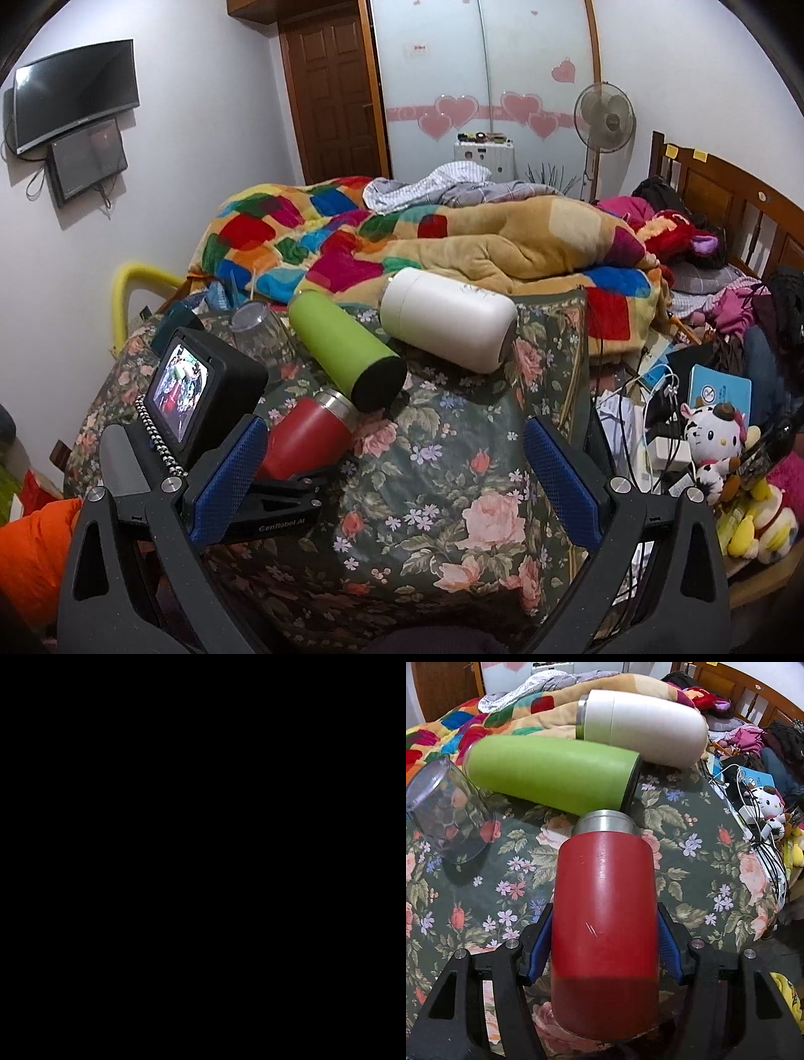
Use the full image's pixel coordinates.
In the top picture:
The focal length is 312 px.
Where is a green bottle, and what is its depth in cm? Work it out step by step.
Pixel: (346, 347)
Edge pixels: (324, 372), (364, 326)
Size in the image = √((364 − 324)² + (372 − 326)²) = 61 px
Physical size ≈ 6.3 cm
Depth = focal length × physical size ÷ size in the image = 312 × 6.3 ÷ 61 = 32.2 cm
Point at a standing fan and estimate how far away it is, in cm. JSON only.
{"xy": [603, 120], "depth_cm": 106.5}
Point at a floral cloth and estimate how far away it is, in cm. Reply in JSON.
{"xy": [453, 478], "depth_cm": 25.1}
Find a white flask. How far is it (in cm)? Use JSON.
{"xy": [448, 317], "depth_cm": 29.8}
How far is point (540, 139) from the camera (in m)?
1.633
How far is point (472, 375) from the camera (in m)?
0.331
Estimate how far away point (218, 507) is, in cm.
7.2
